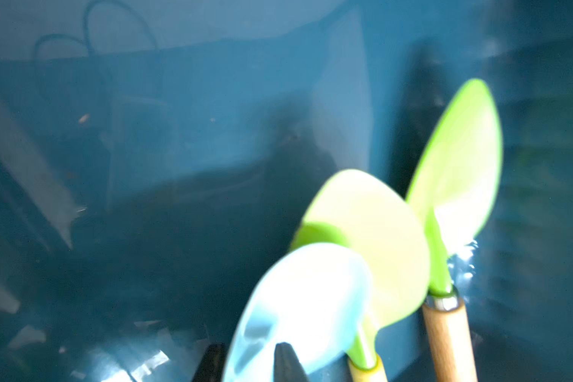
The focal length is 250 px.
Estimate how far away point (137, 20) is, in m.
0.069
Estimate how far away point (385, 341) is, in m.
0.171
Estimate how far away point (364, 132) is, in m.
0.108
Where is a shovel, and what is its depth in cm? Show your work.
Pixel: (454, 184)
Endpoints: (437, 378), (462, 85)
Span in pixels = sqrt((462 - 437)**2 + (378 - 85)**2) = 294 px
True span ~ 16.8 cm
Depth = focal length * true span / span in pixels = 250 * 16.8 / 294 = 14.3 cm
